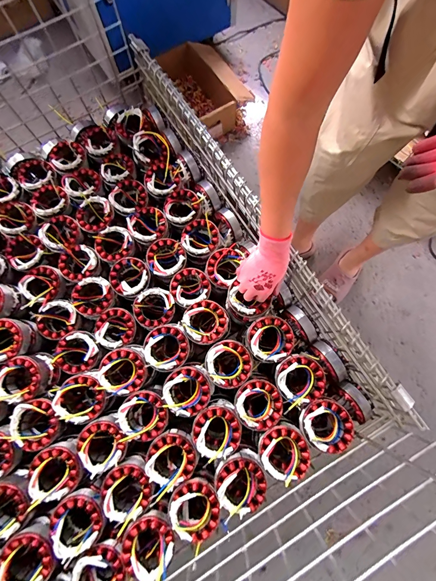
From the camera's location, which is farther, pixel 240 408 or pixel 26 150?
pixel 26 150

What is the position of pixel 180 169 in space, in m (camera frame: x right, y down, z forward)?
(-0.091, -0.292, 0.678)

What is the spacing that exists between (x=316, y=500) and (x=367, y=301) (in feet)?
2.482

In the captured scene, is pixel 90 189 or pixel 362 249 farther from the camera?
pixel 362 249

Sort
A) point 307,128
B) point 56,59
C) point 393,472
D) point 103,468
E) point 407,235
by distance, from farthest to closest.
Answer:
point 407,235 → point 56,59 → point 103,468 → point 393,472 → point 307,128

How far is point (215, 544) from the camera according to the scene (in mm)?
446

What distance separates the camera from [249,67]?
1219mm

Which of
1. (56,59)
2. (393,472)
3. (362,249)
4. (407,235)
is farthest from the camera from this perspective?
(362,249)

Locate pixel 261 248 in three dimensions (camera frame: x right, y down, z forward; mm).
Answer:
(76, -72, 492)

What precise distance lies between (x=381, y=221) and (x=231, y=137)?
2.329 ft

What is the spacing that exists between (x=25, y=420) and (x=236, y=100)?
1.138 meters

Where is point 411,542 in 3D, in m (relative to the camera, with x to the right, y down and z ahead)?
(0.186, 0.243, 0.272)

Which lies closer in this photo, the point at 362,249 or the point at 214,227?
the point at 214,227

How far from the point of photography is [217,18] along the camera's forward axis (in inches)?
42.94

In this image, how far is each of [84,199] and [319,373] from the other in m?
0.628

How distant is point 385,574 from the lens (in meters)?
0.260

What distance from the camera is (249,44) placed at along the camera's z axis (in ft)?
4.089

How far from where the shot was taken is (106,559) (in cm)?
45.5

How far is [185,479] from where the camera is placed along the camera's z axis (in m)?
0.491

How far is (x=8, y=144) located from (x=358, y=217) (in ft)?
3.633

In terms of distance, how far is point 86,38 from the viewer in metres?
0.603

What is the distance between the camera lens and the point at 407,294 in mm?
984

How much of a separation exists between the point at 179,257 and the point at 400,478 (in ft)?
1.714
